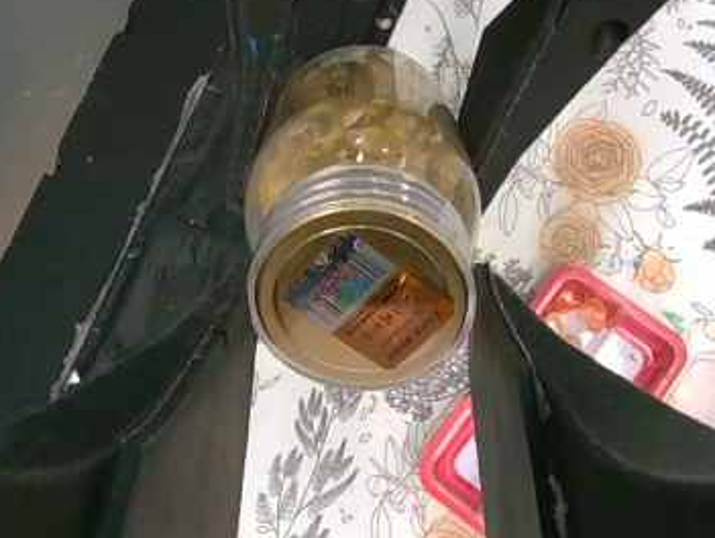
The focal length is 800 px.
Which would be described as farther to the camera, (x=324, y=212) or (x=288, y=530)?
(x=324, y=212)

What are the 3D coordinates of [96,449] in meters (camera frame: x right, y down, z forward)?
(-0.024, 0.016, 0.075)

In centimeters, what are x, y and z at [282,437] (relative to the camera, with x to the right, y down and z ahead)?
(-0.8, 1.8, 8.7)

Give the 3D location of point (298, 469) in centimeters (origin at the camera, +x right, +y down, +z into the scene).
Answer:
(-0.8, 2.6, 10.6)

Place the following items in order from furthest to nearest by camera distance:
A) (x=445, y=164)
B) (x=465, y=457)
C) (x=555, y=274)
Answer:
(x=555, y=274), (x=445, y=164), (x=465, y=457)

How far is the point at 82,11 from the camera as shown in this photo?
40.6 cm

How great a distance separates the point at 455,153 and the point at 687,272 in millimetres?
231

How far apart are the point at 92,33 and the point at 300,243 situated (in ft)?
1.05

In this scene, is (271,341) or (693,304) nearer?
(271,341)

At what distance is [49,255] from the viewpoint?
1.272 feet

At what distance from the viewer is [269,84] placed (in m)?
0.19

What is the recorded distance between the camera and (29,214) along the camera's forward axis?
15.43 inches

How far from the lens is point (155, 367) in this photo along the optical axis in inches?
3.82

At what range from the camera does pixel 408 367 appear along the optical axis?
0.14 meters

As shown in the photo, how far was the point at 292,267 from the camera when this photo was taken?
134 mm

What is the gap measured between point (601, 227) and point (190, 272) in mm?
192

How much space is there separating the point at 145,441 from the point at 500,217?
0.30 metres

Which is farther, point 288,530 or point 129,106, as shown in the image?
point 129,106

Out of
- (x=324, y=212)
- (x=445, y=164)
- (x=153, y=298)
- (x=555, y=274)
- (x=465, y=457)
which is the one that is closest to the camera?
(x=465, y=457)

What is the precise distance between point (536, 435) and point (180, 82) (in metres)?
0.35

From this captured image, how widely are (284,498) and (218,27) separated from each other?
34.5 centimetres

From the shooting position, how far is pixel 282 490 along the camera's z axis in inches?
3.48

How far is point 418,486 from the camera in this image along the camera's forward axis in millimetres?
355
